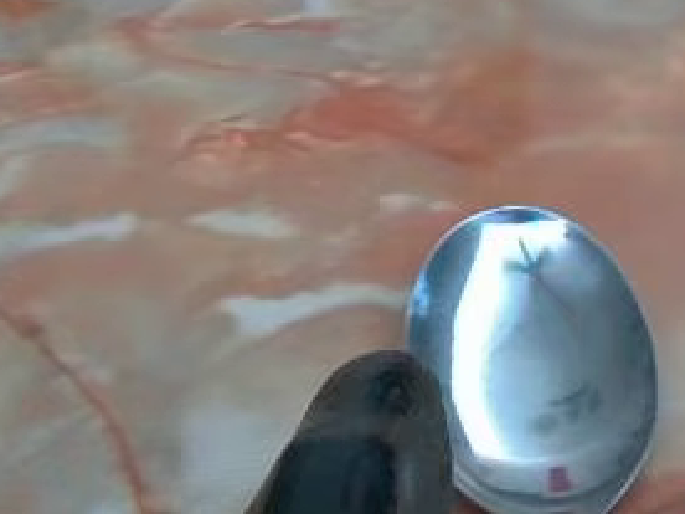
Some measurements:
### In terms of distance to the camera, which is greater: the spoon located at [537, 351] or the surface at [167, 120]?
The surface at [167, 120] is further away.

